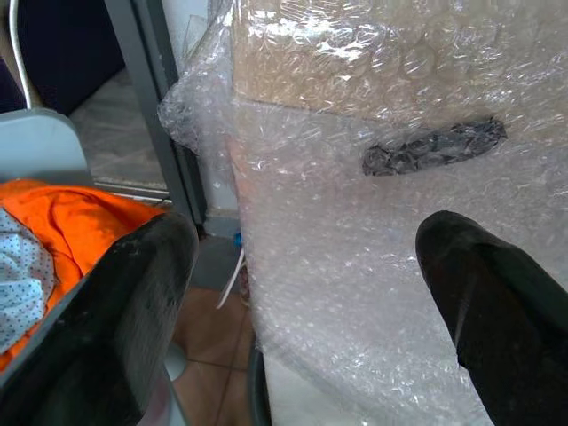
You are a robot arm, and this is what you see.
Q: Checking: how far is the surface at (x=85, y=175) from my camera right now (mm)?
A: Maybe 435 millimeters.
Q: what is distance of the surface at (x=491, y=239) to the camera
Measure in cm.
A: Maybe 8 centimeters.
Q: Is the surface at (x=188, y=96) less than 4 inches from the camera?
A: No.
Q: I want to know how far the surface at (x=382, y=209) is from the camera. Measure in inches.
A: 7 inches.
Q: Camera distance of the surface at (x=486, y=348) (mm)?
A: 71 millimeters or so.
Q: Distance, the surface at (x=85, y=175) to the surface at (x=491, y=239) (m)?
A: Approximately 0.46 meters.
